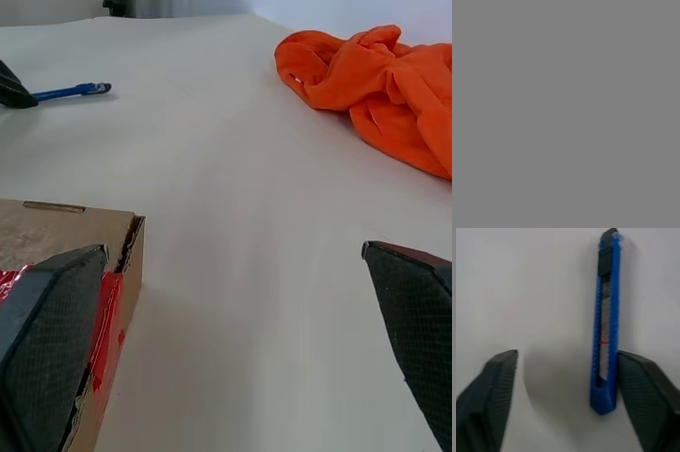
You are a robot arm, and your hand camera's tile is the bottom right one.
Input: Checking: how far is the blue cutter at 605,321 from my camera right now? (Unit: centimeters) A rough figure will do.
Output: 10 centimeters
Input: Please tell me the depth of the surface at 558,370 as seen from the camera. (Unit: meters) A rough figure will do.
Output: 0.10 meters
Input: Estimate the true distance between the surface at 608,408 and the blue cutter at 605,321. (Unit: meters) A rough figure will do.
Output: 0.04 meters
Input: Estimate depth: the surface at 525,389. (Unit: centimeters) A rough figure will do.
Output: 10 centimeters
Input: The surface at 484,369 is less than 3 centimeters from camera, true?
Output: nope
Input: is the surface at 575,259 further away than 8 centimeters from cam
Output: yep
